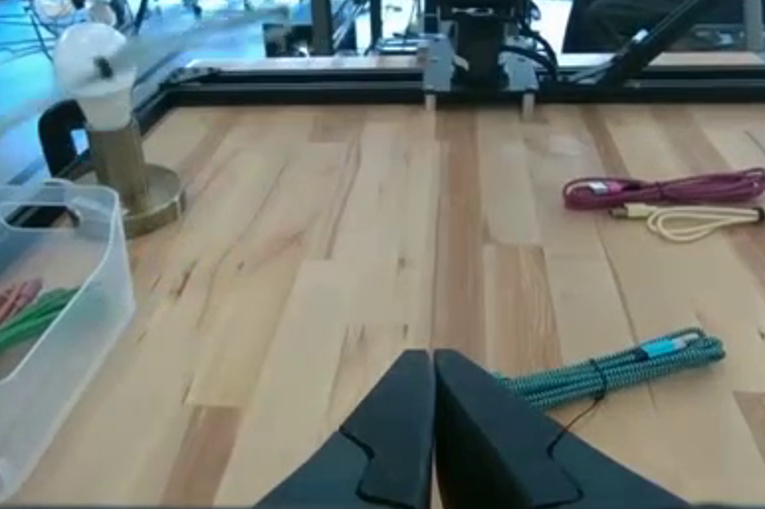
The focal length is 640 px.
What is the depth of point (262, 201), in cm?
55.4
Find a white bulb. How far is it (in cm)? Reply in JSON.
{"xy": [90, 40], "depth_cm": 46.2}
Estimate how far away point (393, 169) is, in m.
0.59
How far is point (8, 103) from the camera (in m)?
3.42
